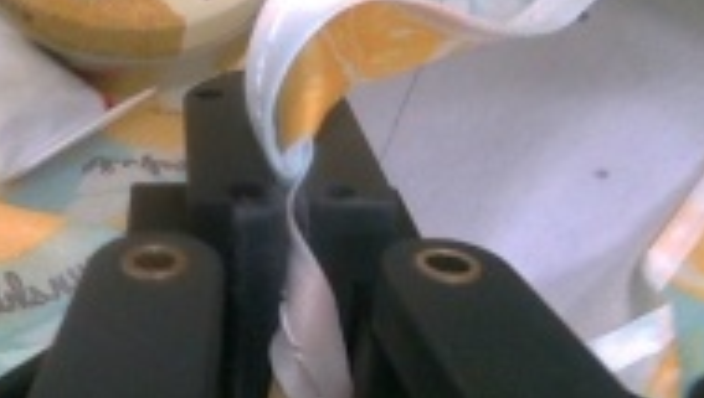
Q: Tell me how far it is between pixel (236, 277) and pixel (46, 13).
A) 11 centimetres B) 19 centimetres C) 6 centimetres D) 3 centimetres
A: A
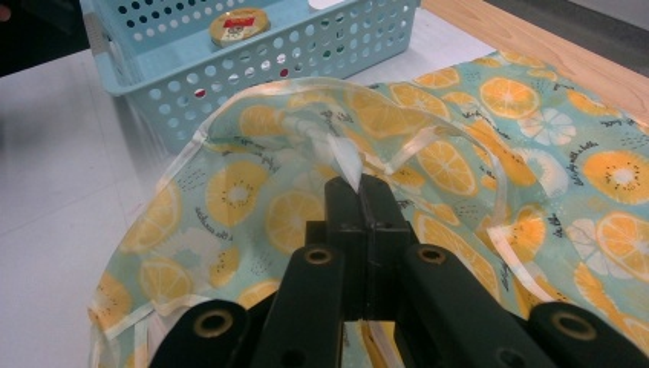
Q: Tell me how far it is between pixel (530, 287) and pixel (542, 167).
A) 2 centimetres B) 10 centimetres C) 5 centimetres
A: B
